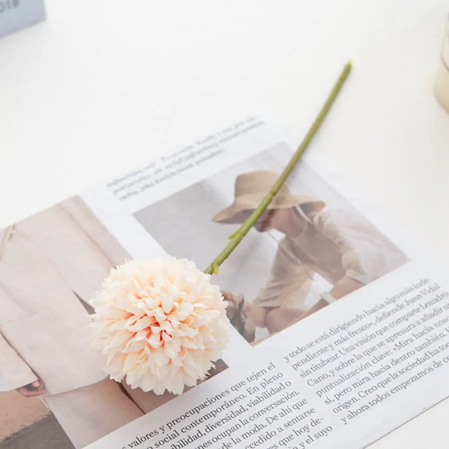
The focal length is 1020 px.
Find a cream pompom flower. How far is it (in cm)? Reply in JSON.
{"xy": [159, 324], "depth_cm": 42.9}
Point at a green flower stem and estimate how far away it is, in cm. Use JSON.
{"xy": [282, 178], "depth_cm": 53.5}
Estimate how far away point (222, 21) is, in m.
0.617
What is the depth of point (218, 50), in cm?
60.1
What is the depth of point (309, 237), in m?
0.515
